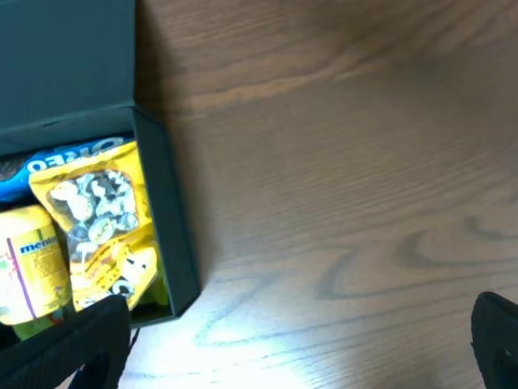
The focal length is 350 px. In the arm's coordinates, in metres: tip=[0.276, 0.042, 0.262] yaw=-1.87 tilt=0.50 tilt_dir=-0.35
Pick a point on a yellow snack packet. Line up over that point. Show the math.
Yellow snack packet: at (89, 190)
Spot straight below the gripper: (289, 244)
Gap right in the image ≈ -0.177 m
Gap up in the image ≈ 0.051 m
Image right, in the arm's axes = (cos(yaw), sin(yaw)) = (cos(-1.87), sin(-1.87)) = (-0.295, -0.956)
Image up, in the arm's axes = (-sin(yaw), cos(yaw)) = (0.956, -0.295)
Move = gap right × image right + gap up × image up = -0.177 × (-0.295, -0.956) + 0.051 × (0.956, -0.295) = (0.101, 0.154) m
Goal = tip + move = (0.276, 0.042) + (0.101, 0.154) = (0.377, 0.196) m
Length of the move = √(0.101² + 0.154²) = 0.184 m
Lined up already (within 0.02 m)? 0.184 ≥ 0.02, so no
